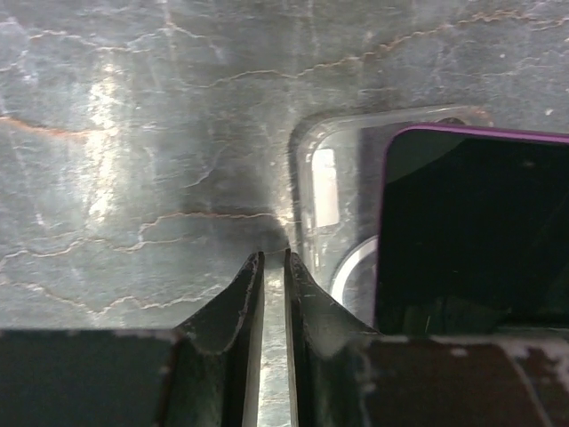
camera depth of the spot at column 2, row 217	5 in.
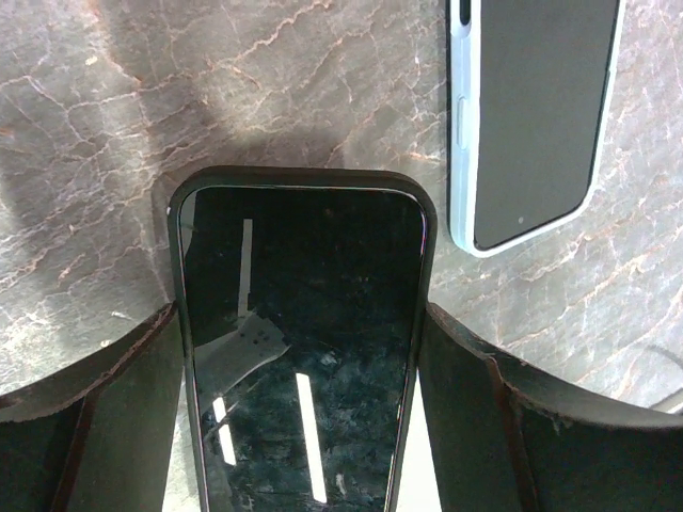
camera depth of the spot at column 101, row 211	5 in.
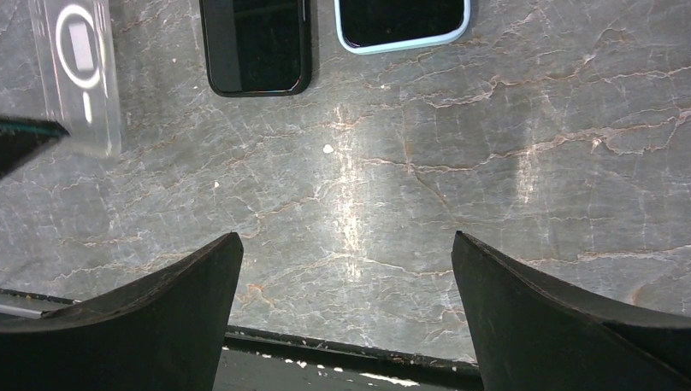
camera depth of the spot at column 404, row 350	11 in.
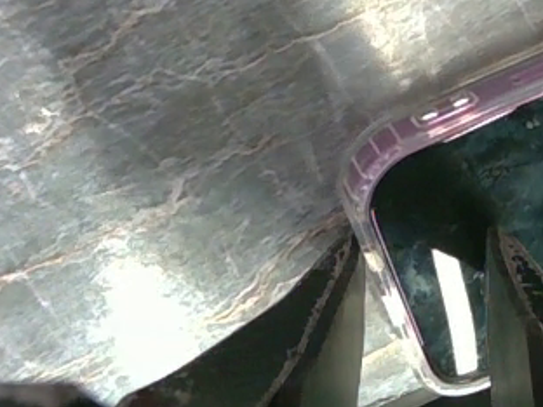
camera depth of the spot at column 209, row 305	6 in.
